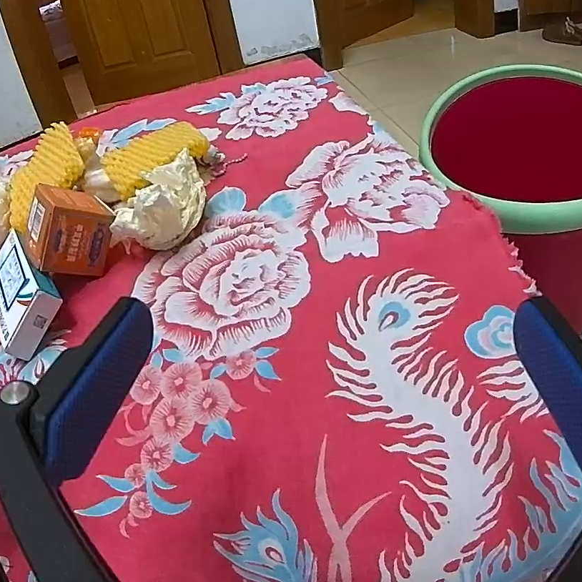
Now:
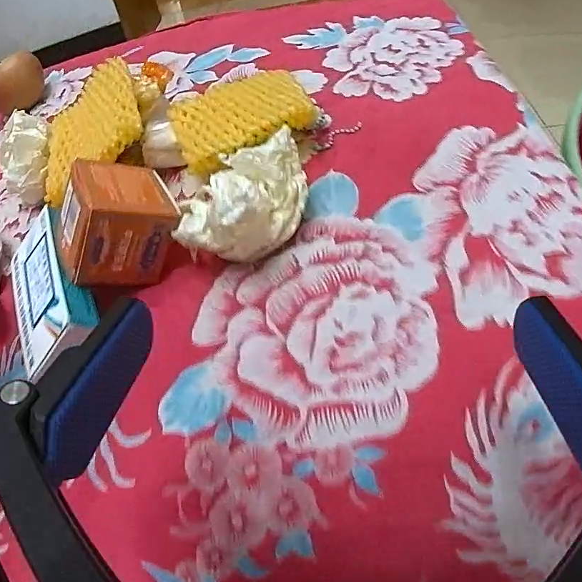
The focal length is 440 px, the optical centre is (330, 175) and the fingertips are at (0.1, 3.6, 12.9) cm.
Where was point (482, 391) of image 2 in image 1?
[348, 299]
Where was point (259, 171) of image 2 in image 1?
[170, 181]
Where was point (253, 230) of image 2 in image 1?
[168, 219]
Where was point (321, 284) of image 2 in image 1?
[221, 254]
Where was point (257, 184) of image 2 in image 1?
[169, 191]
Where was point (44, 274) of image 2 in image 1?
[15, 271]
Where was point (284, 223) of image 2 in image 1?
[190, 215]
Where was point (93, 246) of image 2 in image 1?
[54, 238]
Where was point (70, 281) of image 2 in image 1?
[37, 269]
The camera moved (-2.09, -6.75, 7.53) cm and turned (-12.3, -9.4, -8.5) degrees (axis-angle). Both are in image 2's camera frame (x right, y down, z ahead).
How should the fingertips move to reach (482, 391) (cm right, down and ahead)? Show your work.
Same point in image 1: (348, 299)
Lens distortion: too large to triangulate
Estimated depth ~ 15.4 cm
Right of the camera ~ 6.1 cm
Down from the camera ~ 8.7 cm
From the fingertips = (right, down, depth) - fingertips = (6.1, 8.7, 15.4) - (0.1, 3.6, 12.9) = (6.0, 5.1, 2.5) cm
Would the fingertips close on that exact spot? no
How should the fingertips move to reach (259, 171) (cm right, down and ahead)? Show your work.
Same point in image 1: (170, 181)
Lens distortion: small
With the camera's turn undone = (170, 181) rotated by (12.3, 9.4, 8.5) degrees = (253, 69)
Shift in y = 69 - 171 = -102 px
Pixels from centre = 69 - 175 = -106 px
Depth = (focal length * move down - pixels from centre * move ahead) / shift = (440 * (-6.75) - (-106) * 7.53) / (-102) = (-2970 - (-798.18)) / (-102) = -2171.82 / (-102) = 21.3 cm
Right of the camera = (x - centre x) * depth / focal length = (259 - 330) * 21.3 / 440 = -3.4 cm
Down from the camera = (y - centre y) * depth / focal length = (171 - 175) * 21.3 / 440 = -0.2 cm
From the fingertips = (right, down, depth) - fingertips = (-3.4, -0.2, 21.3) - (0.1, 3.6, 12.9) = (-3.5, -3.8, 8.4) cm
Would the fingertips close on that exact spot? no
